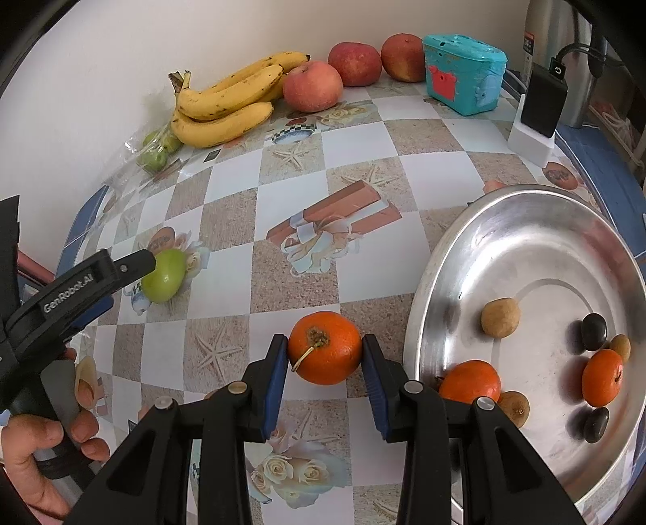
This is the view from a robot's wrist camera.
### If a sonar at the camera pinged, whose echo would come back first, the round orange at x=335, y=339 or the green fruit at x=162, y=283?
the round orange

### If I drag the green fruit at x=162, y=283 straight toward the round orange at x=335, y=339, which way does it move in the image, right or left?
right

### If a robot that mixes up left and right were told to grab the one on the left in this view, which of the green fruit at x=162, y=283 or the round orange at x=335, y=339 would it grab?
the round orange

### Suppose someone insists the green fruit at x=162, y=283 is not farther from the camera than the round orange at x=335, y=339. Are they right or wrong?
wrong

